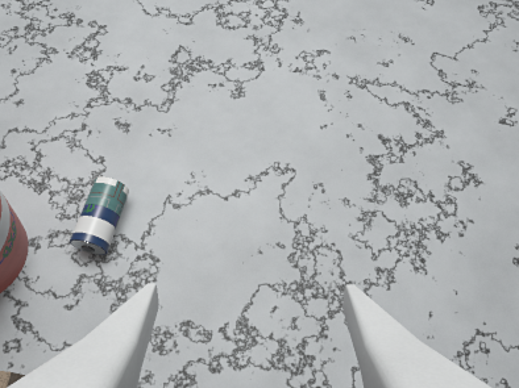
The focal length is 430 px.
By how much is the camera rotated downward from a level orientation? roughly 61 degrees
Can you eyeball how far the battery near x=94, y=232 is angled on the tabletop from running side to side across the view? roughly 80 degrees
